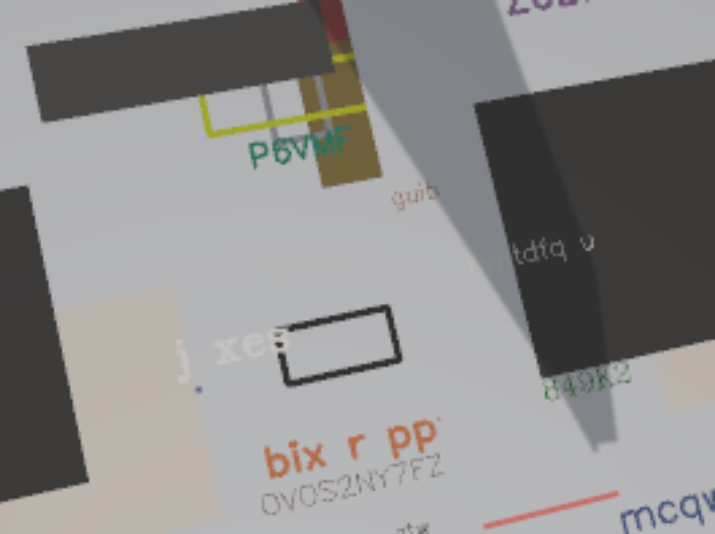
Relative to the camera, the surface at column 670, row 173 sits at a depth of 0.144 m.
In this image, the depth of the surface at column 619, row 203 is roughly 0.141 m.
The surface at column 389, row 190 appears at a camera distance of 0.135 m.
The distance from the camera to the surface at column 357, row 505 is 0.126 m.
The straight-line distance between the surface at column 670, row 173 and the surface at column 619, row 203 is 0.009 m.
The depth of the surface at column 538, row 484 is 0.132 m.
